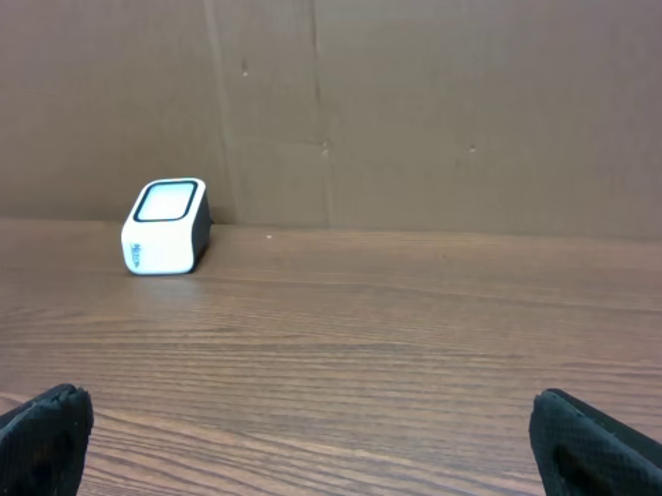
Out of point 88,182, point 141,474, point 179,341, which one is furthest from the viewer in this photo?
point 88,182

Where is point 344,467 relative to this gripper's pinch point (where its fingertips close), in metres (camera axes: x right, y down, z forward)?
(0.011, 0.110, 0.199)

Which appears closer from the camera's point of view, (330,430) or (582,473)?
(582,473)

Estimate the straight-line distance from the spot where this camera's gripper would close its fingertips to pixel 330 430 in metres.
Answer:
0.25

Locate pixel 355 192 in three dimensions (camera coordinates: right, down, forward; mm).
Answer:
(34, -78, 630)

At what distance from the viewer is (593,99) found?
509 millimetres

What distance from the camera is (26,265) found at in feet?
2.00

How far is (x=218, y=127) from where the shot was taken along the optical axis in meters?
0.64

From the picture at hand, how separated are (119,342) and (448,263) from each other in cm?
37.2

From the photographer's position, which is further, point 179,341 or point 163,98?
point 163,98

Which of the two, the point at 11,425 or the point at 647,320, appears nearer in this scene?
the point at 11,425

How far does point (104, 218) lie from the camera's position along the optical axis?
30.38 inches

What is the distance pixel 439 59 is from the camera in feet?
1.74

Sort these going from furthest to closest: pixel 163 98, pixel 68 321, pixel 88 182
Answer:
pixel 88 182, pixel 163 98, pixel 68 321

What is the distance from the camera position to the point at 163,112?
2.131 feet

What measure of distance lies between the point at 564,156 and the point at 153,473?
1.769ft

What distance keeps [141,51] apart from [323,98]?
10.67 inches

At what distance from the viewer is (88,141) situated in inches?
27.93

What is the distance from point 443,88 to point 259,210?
0.31 m

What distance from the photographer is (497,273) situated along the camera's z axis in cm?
50.9

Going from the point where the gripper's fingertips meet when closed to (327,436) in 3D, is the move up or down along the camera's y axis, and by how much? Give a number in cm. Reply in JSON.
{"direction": "down", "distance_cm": 9.9}

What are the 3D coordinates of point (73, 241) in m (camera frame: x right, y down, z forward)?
(-0.394, -0.010, 0.671)

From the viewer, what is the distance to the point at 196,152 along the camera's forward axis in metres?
0.67

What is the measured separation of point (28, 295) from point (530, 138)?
636mm

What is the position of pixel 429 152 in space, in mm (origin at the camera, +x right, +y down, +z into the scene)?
(127, -124, 581)

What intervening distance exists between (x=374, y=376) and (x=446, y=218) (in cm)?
31.0

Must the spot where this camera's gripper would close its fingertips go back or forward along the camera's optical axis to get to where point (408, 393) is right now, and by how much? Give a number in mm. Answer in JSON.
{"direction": "forward", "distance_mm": 256}
